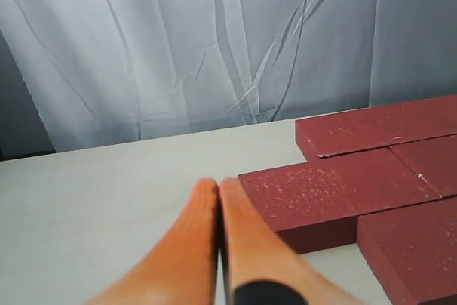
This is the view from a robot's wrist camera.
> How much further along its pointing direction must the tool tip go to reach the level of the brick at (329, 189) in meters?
Approximately 0.339 meters.
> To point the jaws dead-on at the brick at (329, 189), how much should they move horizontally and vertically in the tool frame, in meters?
0.156 meters to the right, 0.211 meters down.
